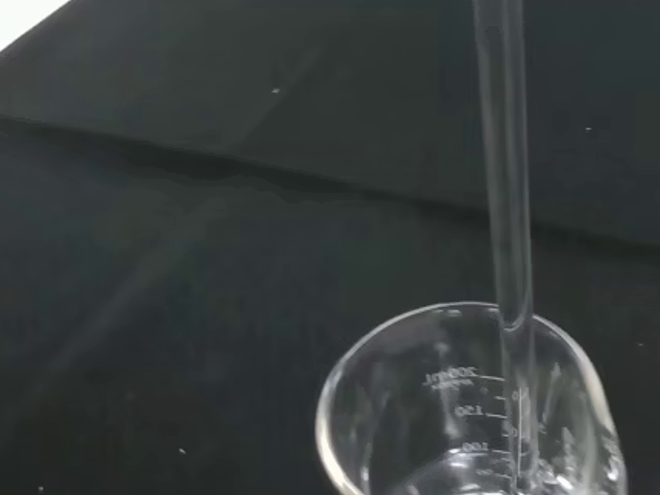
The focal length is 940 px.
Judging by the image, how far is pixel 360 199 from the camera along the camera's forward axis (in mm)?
440

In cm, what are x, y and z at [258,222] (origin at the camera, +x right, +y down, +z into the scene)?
(-3.4, -1.2, 44.3)

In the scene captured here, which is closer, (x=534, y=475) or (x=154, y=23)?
(x=534, y=475)

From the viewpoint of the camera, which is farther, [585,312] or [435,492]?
[585,312]

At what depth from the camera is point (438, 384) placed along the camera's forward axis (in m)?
0.26

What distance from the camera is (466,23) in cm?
54.0

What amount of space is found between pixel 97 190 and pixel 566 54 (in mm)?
256

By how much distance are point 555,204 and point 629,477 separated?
0.14 m

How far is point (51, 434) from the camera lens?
1.218 ft

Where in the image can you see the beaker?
(471, 454)

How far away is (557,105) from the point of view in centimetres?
46.3

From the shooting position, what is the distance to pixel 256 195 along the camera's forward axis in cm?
45.8

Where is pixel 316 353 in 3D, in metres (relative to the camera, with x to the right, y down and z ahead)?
(-0.005, 0.042, 0.374)

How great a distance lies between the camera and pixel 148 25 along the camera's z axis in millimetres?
620

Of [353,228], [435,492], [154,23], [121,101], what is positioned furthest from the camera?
[154,23]

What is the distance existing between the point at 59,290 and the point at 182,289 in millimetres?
61

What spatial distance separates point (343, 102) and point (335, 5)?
0.11 metres

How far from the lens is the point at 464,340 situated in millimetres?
249
